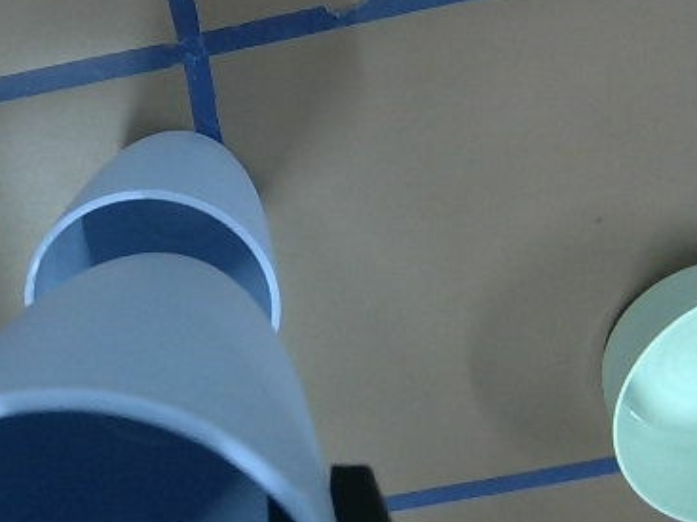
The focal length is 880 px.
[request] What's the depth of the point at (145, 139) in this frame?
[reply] The camera is 33.4 cm from the point at (145, 139).
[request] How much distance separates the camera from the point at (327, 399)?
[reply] Close to 41.2 cm.
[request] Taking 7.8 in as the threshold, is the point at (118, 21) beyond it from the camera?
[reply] Yep.
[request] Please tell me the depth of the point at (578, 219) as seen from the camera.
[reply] Close to 38.4 cm.
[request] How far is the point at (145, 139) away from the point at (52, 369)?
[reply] 21.5 cm
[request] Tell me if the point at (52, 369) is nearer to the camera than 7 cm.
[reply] Nope.
